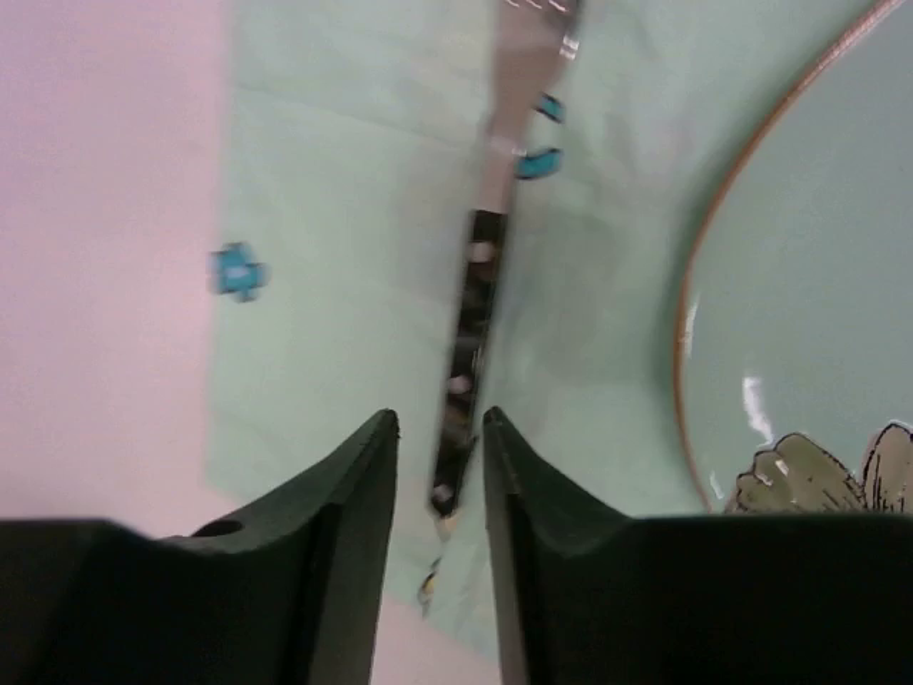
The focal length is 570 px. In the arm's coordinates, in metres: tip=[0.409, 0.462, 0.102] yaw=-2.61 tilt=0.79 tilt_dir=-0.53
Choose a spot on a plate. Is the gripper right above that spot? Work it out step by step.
Plate: pixel (793, 336)
Where the gripper would land: (505, 377)
Offset right in the picture ≈ 0.084 m
Offset up in the picture ≈ 0.020 m
Picture right, in the arm's axes = (cos(yaw), sin(yaw)) = (cos(-2.61), sin(-2.61)) = (-0.862, -0.507)
Picture up, in the arm's axes = (-sin(yaw), cos(yaw)) = (0.507, -0.862)
Move = offset right * picture right + offset up * picture up = 0.084 * (-0.862, -0.507) + 0.020 * (0.507, -0.862) = (-0.062, -0.060) m
New position = tip + move = (0.409, 0.462) + (-0.062, -0.060) = (0.347, 0.402) m
Length of the move = sqrt((-0.062)^2 + (-0.060)^2) = 0.086 m
Lined up (within 0.02 m)? 0.086 >= 0.02, so no
